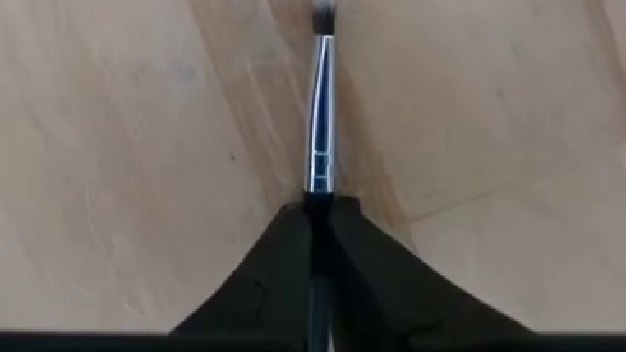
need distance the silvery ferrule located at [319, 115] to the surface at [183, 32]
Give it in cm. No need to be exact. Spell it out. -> Two centimetres.
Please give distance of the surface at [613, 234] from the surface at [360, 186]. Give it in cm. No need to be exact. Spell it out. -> Four centimetres.
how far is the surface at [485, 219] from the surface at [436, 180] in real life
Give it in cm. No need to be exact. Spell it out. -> One centimetre.
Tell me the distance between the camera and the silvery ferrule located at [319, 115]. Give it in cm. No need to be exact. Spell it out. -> Eight centimetres.
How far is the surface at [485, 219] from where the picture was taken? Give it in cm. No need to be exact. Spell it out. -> Nine centimetres.
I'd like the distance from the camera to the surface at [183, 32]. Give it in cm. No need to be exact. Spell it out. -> Seven centimetres.
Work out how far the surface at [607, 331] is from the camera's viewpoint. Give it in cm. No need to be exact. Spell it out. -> Ten centimetres.
